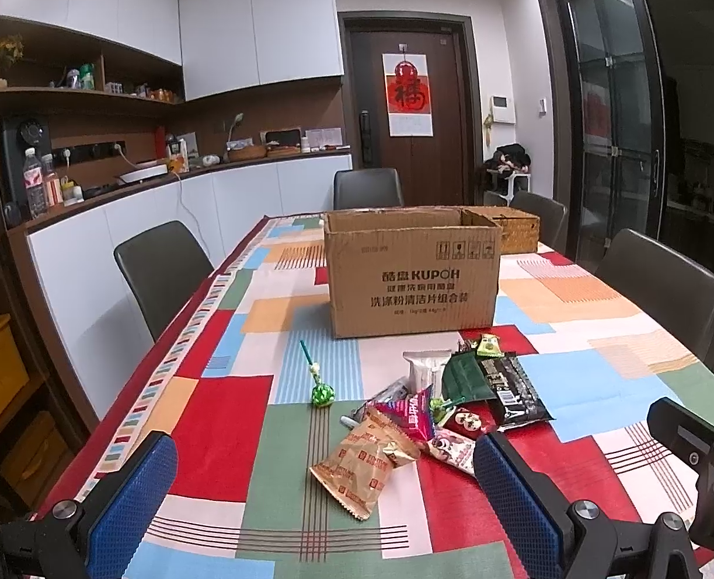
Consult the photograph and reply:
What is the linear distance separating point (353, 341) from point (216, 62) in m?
2.197

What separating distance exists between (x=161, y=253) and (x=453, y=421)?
965mm

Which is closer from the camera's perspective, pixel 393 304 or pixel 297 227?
pixel 393 304

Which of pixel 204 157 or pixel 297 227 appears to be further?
pixel 204 157

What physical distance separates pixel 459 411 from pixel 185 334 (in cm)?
42.3

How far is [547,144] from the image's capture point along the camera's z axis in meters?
1.934

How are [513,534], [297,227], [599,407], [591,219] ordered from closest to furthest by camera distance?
[513,534] < [599,407] < [297,227] < [591,219]

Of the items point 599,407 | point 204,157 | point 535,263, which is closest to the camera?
point 599,407

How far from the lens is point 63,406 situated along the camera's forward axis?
846mm

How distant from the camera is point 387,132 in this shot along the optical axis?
251.8 centimetres

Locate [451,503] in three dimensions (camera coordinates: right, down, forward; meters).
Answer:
(0.080, 0.168, 0.243)

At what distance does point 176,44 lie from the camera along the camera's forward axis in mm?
1679

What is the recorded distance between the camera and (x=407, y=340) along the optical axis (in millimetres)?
481

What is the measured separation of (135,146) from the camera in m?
1.801

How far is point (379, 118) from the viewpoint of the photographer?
8.128 feet

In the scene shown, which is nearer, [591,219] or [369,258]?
[369,258]

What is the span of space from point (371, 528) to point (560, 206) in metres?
1.011

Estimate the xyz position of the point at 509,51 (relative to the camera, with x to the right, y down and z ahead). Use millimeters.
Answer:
(1174, -1827, 2093)

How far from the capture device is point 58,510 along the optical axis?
49 millimetres

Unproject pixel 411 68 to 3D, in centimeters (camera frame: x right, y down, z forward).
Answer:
(44.4, -168.3, 232.9)

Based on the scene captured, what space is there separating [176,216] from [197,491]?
1612 millimetres

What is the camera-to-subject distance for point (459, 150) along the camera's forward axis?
2591 millimetres

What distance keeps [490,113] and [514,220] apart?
198.3 cm
